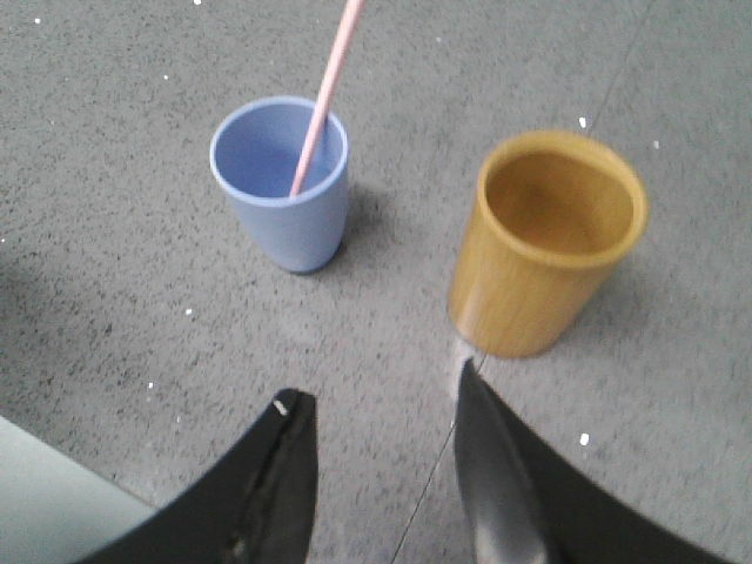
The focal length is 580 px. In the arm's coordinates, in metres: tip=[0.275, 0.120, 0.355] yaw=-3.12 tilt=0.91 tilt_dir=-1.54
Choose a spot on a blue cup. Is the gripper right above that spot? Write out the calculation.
Blue cup: at (256, 143)
Going straight down, the gripper lands at: (397, 555)
Error right in the image ≈ -0.078 m
Error up in the image ≈ 0.222 m
Image right, in the arm's axes = (cos(yaw), sin(yaw)) = (cos(-3.12), sin(-3.12)) = (-1.000, -0.022)
Image up, in the arm's axes = (-sin(yaw), cos(yaw)) = (0.022, -1.000)
Move = error right × image right + error up × image up = -0.078 × (-1.000, -0.022) + 0.222 × (0.022, -1.000) = (0.083, -0.220) m
Goal = tip + move = (0.275, 0.120) + (0.083, -0.220) = (0.358, -0.100) m
Distance to move = √(0.083² + (-0.220)²) = 0.235 m
Lined up (within 0.02 m)? 0.235 ≥ 0.02, so no
